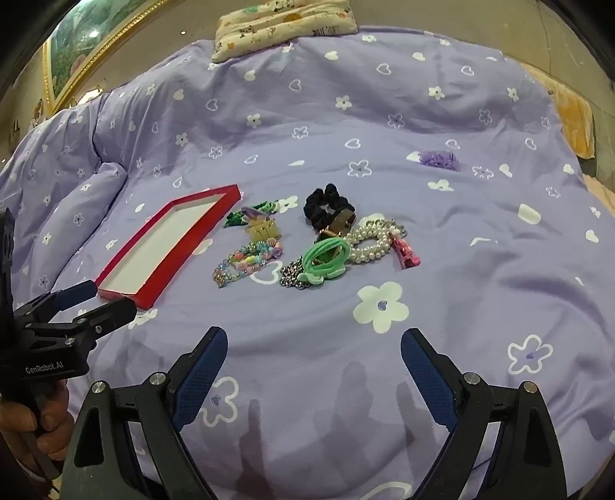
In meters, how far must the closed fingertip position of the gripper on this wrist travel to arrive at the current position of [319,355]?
0.036

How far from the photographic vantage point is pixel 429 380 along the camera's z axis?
3.04 inches

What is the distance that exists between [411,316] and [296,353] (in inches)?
3.41

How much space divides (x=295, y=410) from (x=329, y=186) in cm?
27.1

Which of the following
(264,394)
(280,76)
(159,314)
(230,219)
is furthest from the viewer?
(280,76)

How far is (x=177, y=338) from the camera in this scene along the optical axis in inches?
6.87

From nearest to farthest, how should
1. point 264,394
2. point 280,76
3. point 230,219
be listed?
point 264,394
point 230,219
point 280,76

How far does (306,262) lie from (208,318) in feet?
0.342

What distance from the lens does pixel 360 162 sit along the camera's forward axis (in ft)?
1.276

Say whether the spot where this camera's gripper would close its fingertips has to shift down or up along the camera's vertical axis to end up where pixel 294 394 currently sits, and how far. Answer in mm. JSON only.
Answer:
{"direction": "down", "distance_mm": 49}

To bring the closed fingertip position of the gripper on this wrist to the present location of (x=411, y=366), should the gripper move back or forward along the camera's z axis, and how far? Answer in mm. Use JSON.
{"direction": "back", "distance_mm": 35}

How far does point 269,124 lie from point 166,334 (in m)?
0.576

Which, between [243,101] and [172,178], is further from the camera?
[172,178]

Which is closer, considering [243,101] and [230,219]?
[230,219]

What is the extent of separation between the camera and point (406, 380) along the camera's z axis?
0.434 ft

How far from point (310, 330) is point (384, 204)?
21.6 cm

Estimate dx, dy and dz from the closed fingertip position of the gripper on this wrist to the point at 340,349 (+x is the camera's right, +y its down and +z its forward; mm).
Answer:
(18, 22, 26)

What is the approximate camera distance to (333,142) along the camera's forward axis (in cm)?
49.8

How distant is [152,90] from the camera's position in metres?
0.478

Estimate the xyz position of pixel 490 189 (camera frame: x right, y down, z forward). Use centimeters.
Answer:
(27.5, -11.6, 27.6)

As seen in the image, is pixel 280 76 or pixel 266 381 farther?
pixel 280 76

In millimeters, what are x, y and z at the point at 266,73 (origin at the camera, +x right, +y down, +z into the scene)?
(-130, -536, 496)

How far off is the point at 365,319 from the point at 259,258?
0.148 metres

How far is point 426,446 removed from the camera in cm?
9.8

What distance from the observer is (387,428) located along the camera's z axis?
0.113 m

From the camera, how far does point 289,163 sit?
468mm

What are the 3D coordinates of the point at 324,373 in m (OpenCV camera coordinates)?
(0.008, 0.073, 0.146)
